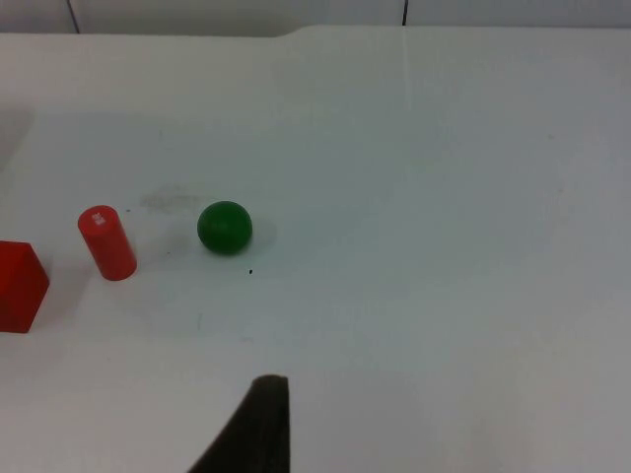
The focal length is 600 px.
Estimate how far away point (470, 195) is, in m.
0.545
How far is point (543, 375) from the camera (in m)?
0.427
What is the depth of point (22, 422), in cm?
40.4
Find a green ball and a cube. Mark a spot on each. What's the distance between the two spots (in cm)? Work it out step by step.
Green ball: at (225, 227), depth ≈ 47.4 cm
Cube: at (20, 286), depth ≈ 43.2 cm
Difference across the image ≈ 14.6 cm
Depth difference = 47.4 - 43.2 = 4.2 cm
Distance = √(difference across the image² + depth difference²) = √(14.6² + 4.2²) = 15.2 cm
